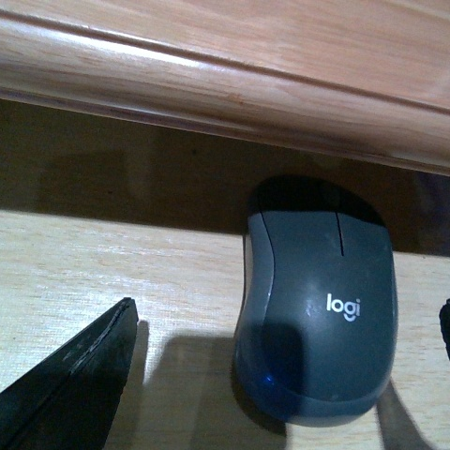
Based on the photo, the length of the mouse at pixel (316, 310) is estimated at 8.8 cm.
In reality, the mouse at pixel (316, 310) is 5.3 cm wide.
